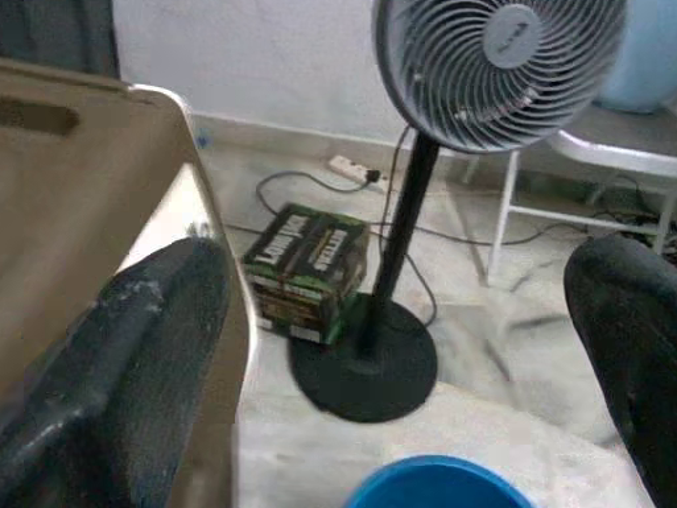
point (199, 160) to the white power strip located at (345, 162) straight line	1.166 metres
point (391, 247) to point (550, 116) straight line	0.344 metres
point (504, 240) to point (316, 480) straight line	0.763 metres
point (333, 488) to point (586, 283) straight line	0.837 metres
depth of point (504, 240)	1.330 metres
